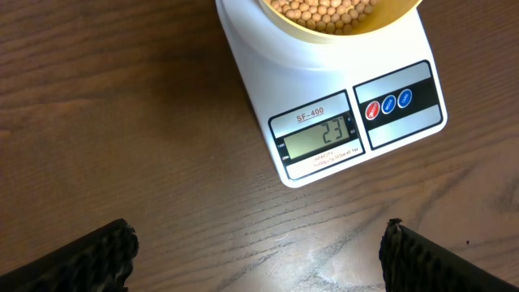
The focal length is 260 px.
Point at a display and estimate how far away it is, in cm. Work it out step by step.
Pixel: (327, 133)
Opposite edges: (287, 148), (346, 126)
Size in the image = sqrt((346 - 287)^2 + (148 - 126)^2) = 63 px
Actual size: about 5.1 cm
Distance = focal length * actual size / size in the image = 260 * 5.1 / 63 = 21.0 cm
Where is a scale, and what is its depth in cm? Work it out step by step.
Pixel: (346, 97)
Opposite edges: (249, 96), (423, 31)
Size in the image = sqrt((423 - 249)^2 + (96 - 31)^2) = 186 px
Actual size: about 15.0 cm
Distance = focal length * actual size / size in the image = 260 * 15.0 / 186 = 21.0 cm
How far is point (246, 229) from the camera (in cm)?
23.0
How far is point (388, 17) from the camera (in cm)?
16.2
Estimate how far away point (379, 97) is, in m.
0.212
